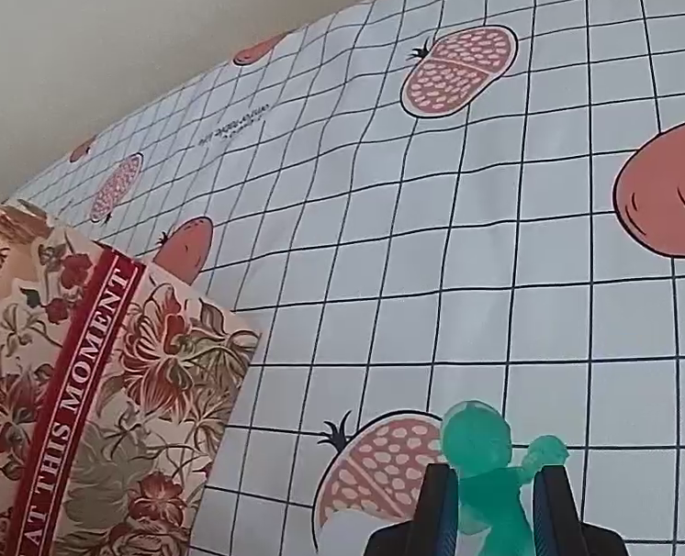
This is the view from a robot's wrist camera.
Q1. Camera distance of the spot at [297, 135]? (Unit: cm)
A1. ~32.4 cm

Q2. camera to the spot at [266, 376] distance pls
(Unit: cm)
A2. ~25.0 cm

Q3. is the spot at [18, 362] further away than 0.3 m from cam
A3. No

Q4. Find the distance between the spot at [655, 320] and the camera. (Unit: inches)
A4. ~6.3 in

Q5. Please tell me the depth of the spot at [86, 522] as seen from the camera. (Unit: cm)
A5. ~19.6 cm

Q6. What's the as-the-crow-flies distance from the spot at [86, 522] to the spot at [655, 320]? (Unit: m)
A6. ~0.225 m

